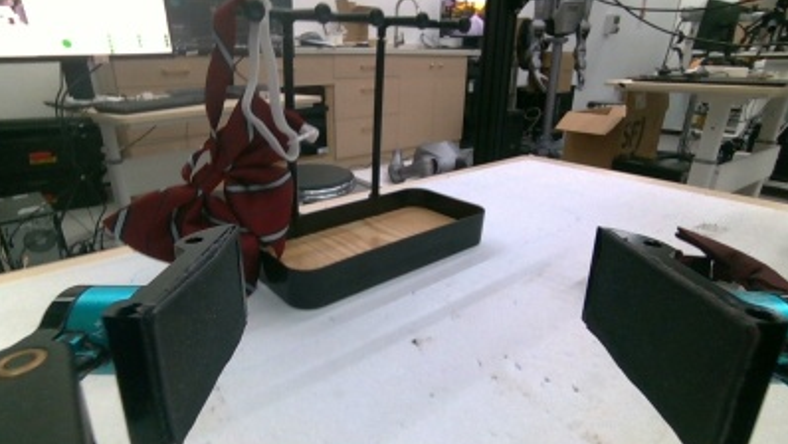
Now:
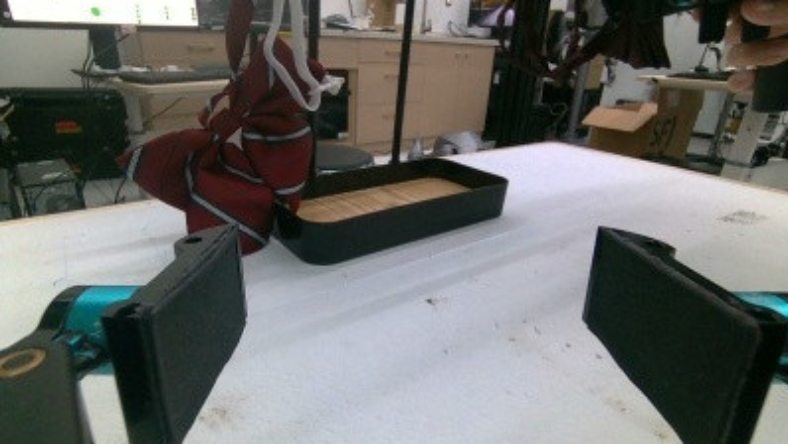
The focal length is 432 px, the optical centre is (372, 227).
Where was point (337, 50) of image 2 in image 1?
[312, 67]
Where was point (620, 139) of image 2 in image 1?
[593, 143]
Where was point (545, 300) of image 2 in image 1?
[524, 332]
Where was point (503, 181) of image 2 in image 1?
[481, 210]
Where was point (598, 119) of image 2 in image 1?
[571, 124]
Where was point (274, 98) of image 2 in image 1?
[254, 150]
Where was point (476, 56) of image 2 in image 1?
[449, 66]
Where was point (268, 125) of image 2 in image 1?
[250, 176]
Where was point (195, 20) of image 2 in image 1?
[168, 47]
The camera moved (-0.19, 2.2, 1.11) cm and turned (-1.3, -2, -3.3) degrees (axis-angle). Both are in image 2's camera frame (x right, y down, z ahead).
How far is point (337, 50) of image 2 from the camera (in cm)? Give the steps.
In image 1: (312, 67)
Lens distortion: small
Corrected for the turn = (312, 67) rotated by (1.3, 2, 3.3) degrees = (336, 54)
Shift in y = 54 − 50 = 4 px, too small to triangulate
Depth by eye ≈ 275.1 cm
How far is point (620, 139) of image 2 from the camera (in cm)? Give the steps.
In image 1: (593, 143)
Lens distortion: small
Corrected for the turn = (593, 143) rotated by (1.3, 2, 3.3) degrees = (618, 145)
Shift in y = 145 − 139 = 6 px, too small to triangulate
Depth by eye ≈ 209.1 cm
